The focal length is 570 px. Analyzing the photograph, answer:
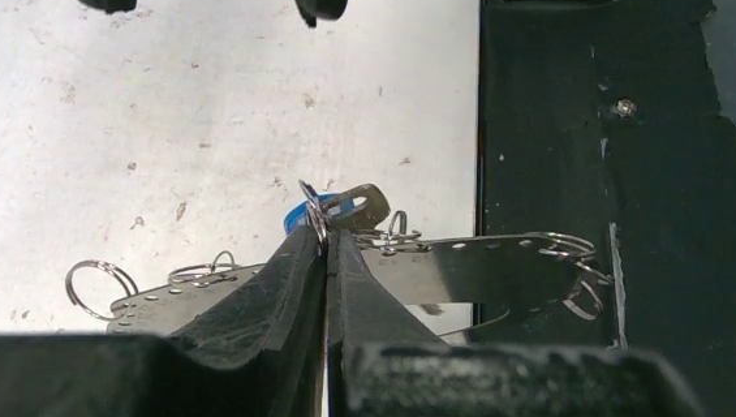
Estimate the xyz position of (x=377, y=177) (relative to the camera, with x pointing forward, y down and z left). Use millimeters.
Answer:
(305, -17, -5)

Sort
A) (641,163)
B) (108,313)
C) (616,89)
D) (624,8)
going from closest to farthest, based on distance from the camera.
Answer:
(108,313), (641,163), (616,89), (624,8)

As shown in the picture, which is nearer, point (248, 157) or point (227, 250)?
point (227, 250)

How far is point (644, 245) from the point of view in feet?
0.919

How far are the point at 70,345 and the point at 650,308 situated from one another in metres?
0.279

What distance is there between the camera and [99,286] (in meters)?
0.286

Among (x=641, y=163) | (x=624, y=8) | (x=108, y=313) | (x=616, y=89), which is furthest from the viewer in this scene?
(x=624, y=8)

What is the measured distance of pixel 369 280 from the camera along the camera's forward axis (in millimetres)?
105

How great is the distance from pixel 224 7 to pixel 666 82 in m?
0.278

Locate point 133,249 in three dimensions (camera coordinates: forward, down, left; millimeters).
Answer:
(294, 22, 124)

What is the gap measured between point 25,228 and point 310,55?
192 mm

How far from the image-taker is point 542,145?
0.308 metres

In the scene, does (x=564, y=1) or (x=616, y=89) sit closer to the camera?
(x=616, y=89)

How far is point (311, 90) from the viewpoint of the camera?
334 millimetres

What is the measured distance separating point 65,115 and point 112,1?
0.248 m

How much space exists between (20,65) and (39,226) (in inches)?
4.99

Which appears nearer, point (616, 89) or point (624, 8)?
point (616, 89)

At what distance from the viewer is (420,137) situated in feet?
1.034

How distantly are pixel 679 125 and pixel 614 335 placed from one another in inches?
4.96

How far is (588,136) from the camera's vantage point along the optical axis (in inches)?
12.17

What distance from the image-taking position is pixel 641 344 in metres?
0.260

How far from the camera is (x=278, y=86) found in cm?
33.6

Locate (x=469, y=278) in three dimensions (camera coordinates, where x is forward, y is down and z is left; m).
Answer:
(0.178, 0.021, -0.031)
